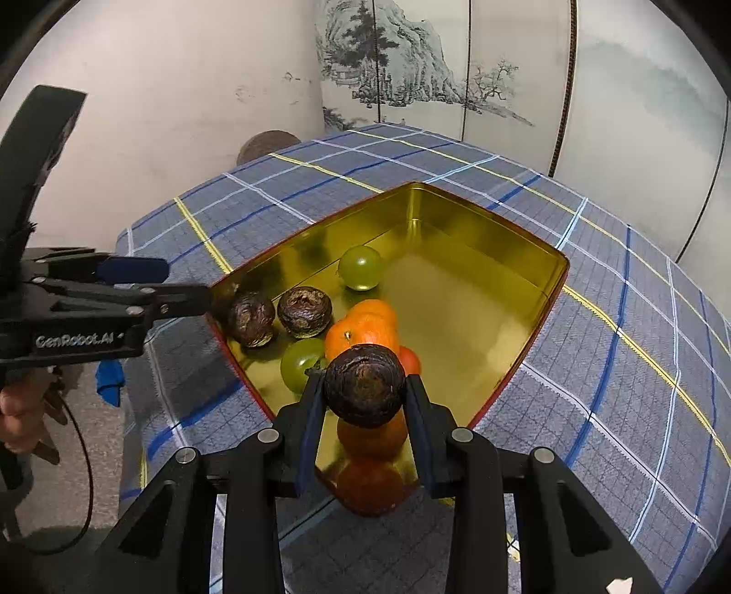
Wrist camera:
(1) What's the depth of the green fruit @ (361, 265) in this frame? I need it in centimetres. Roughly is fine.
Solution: Estimated at 21 cm.
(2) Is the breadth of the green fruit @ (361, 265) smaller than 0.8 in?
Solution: no
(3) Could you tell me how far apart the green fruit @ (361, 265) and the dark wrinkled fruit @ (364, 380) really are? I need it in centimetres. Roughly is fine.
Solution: Roughly 12 cm in a straight line.
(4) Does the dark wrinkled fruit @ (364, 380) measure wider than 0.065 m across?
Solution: no
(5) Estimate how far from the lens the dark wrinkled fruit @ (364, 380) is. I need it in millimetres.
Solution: 108 mm or so.
